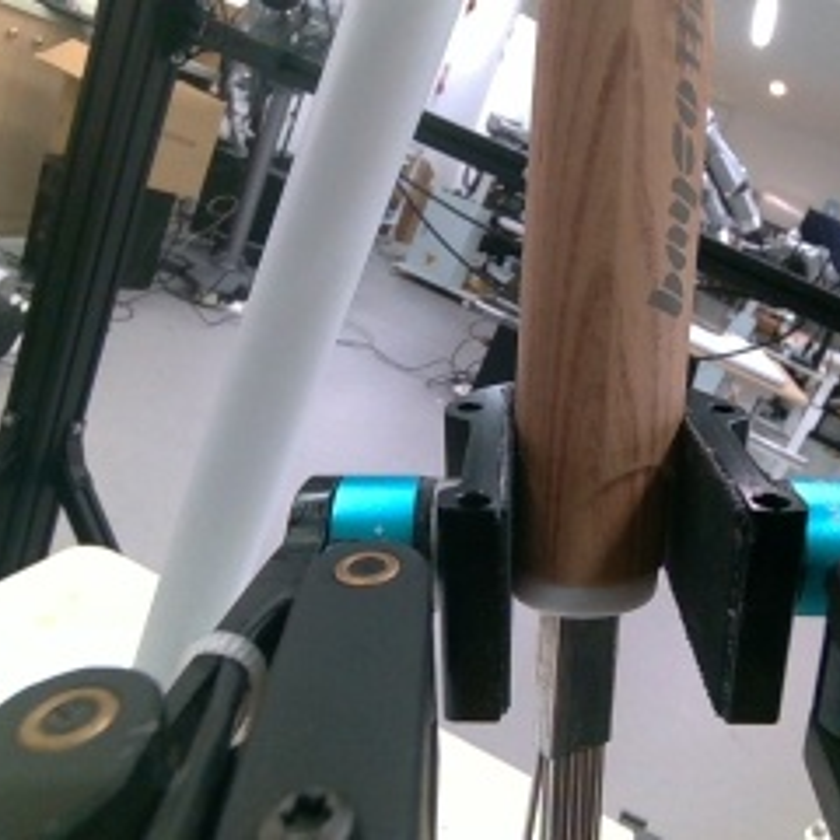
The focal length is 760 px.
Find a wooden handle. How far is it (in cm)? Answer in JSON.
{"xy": [624, 47], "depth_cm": 8.5}
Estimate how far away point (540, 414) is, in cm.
9.3
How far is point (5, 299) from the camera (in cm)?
193.5
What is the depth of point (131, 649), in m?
0.468
